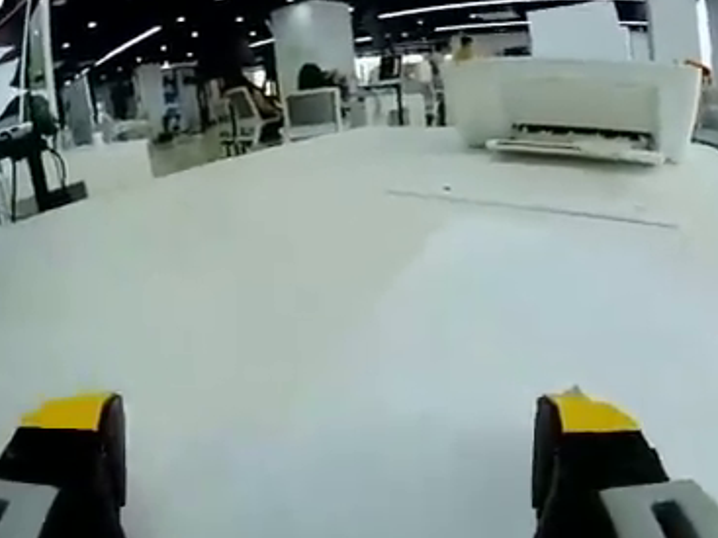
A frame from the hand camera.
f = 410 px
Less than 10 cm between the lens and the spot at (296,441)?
no
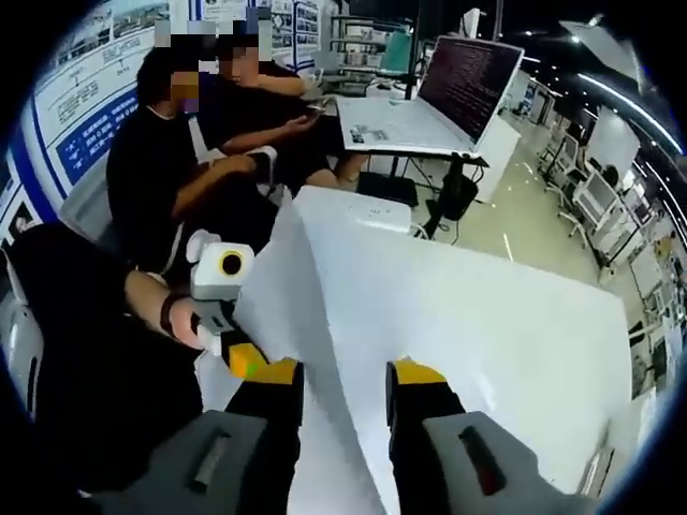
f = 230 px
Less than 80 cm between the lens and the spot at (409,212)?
yes
